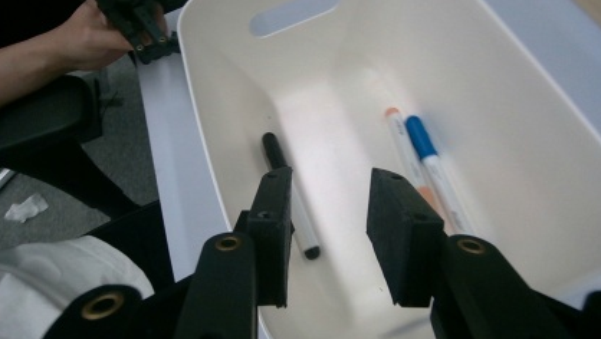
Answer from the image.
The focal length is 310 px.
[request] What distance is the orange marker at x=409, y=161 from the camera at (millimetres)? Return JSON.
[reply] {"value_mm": 283}
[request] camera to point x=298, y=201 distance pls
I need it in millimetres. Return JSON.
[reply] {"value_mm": 289}
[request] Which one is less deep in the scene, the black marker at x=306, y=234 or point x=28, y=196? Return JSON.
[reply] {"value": "black marker at x=306, y=234"}
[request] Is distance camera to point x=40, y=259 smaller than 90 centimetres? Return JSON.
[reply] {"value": true}
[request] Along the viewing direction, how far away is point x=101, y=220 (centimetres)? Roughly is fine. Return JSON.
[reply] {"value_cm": 109}
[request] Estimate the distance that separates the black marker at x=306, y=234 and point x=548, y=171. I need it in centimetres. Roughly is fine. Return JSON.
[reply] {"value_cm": 18}
